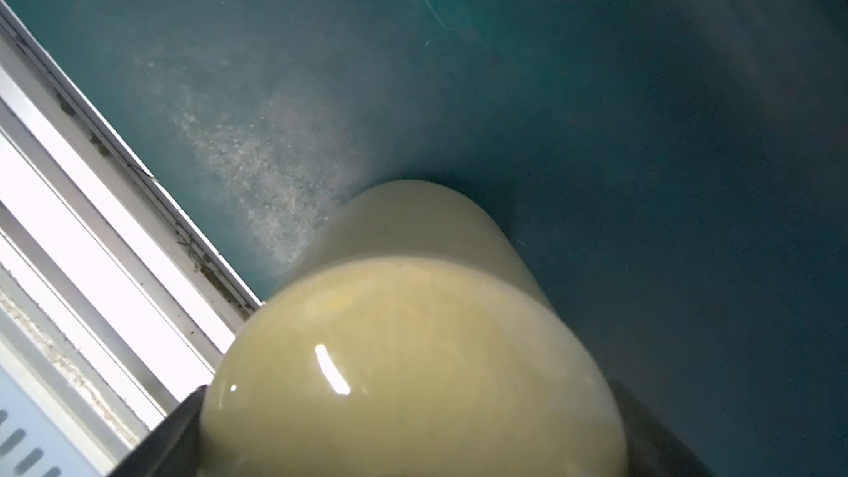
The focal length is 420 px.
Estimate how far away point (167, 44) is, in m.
0.166
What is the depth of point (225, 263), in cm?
17.6
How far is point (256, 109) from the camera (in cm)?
16.8
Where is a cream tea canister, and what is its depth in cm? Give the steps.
Position in the image: (412, 383)
Endpoints: (215, 377), (604, 377)
Apparent size = 604 - 215 = 389 px
True size ≈ 6.7 cm
Depth = focal length · true size / apparent size = 420 · 6.7 / 389 = 7.2 cm
